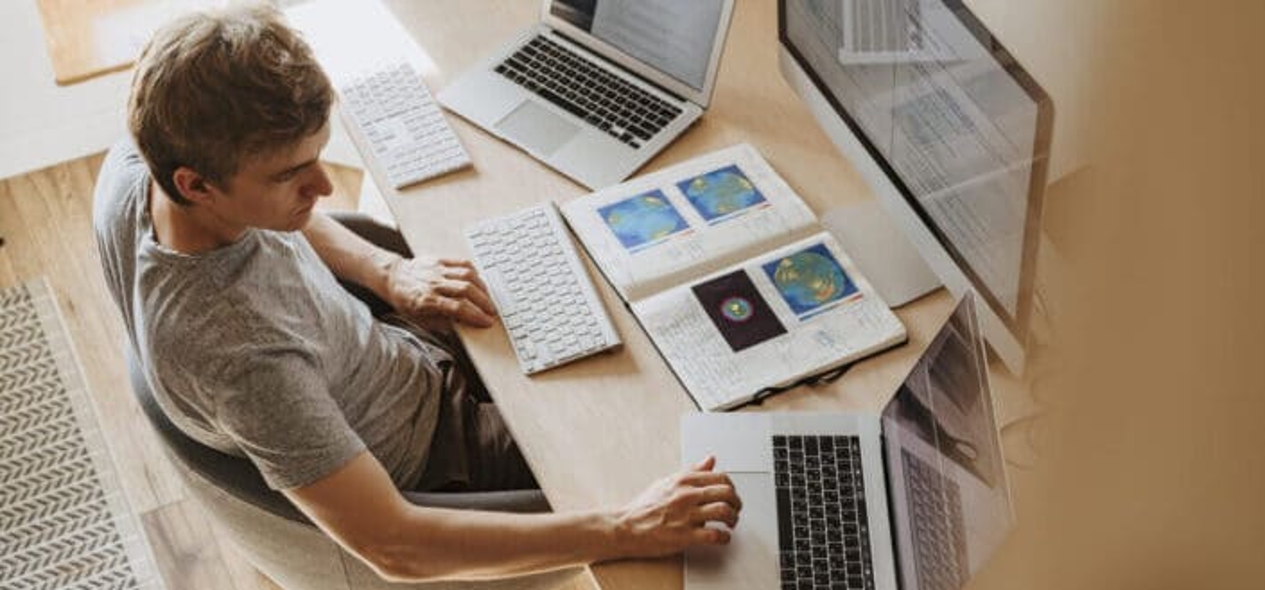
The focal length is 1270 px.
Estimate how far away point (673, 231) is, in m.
1.742
